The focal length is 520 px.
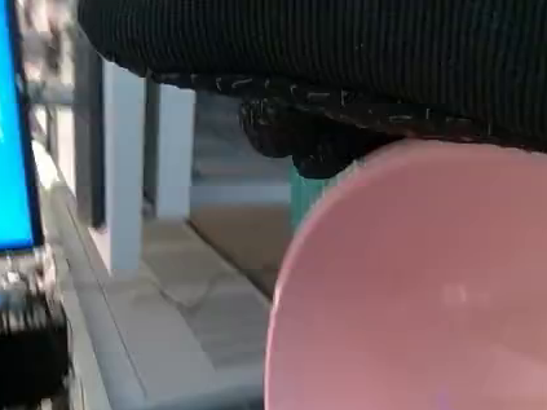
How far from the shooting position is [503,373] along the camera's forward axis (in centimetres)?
16.1

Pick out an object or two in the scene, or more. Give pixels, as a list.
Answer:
- glove (428, 34)

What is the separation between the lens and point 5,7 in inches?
26.03

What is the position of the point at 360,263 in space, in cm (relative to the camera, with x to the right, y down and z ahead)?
(2.4, 1.6, 14.4)

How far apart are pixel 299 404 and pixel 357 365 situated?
0.022m

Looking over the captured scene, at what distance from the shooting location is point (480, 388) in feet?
0.543

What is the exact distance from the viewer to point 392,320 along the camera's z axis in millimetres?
159

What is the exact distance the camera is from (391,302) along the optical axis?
155mm

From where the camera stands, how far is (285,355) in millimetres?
159

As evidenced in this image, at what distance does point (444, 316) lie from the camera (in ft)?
0.513

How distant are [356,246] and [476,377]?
69 mm

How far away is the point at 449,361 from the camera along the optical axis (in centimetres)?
16.5

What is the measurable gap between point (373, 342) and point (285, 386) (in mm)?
31

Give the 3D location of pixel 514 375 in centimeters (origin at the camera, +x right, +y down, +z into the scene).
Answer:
(7.8, 5.5, 16.0)

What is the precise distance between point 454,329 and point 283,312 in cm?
5.5
